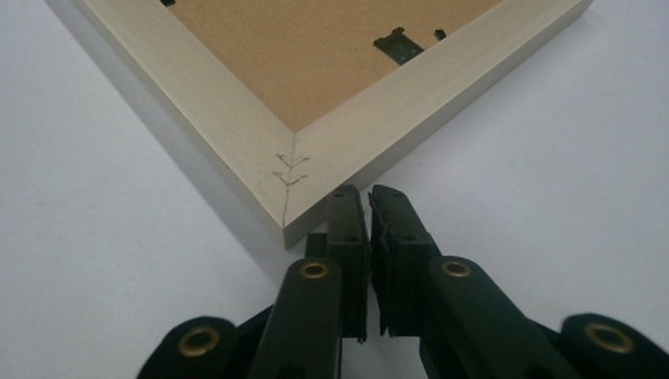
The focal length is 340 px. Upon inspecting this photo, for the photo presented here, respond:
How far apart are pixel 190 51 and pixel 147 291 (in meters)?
0.081

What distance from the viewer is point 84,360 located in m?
0.090

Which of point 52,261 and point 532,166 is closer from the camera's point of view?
point 52,261

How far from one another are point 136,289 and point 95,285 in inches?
0.46

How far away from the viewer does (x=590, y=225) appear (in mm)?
124

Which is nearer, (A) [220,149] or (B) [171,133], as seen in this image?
(A) [220,149]

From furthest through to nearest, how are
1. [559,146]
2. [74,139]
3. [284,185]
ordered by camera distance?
[559,146] > [74,139] > [284,185]

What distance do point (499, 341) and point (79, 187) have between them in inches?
4.95

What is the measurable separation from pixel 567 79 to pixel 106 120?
0.646ft

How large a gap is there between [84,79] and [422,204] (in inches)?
5.37

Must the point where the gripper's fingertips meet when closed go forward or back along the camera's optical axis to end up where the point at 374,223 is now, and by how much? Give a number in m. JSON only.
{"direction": "back", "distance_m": 0.025}

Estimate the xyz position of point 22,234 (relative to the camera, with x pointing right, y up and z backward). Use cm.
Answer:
(-9.4, -1.3, -10.3)

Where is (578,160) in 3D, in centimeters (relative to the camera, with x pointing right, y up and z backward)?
(9.9, 1.2, -13.7)

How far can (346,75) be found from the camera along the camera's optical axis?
0.458ft

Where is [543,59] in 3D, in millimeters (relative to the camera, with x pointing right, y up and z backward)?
(102, 63, -164)

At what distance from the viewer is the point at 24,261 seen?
0.326ft

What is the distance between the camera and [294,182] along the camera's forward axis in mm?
94

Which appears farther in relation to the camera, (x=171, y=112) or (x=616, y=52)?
(x=616, y=52)

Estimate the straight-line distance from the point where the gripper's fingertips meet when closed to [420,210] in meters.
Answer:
0.023

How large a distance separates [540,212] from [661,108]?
9.4cm

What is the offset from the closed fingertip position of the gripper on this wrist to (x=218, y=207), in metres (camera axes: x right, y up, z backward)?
(-0.047, 0.003, 0.000)

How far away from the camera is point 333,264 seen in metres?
0.069

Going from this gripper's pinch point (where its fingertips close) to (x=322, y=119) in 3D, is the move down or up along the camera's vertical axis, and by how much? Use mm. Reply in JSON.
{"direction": "up", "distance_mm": 33}

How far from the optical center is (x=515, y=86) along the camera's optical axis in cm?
15.4

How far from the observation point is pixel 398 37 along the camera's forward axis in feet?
0.526

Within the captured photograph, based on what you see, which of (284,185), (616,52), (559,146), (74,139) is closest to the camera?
(284,185)

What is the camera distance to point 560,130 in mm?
144
